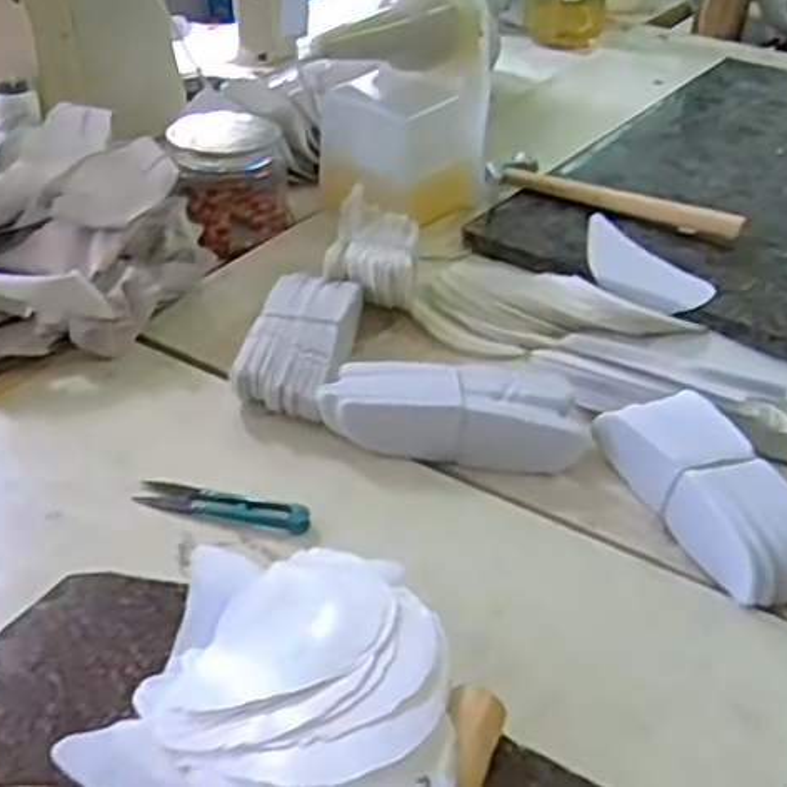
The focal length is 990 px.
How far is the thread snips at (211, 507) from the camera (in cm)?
56.4
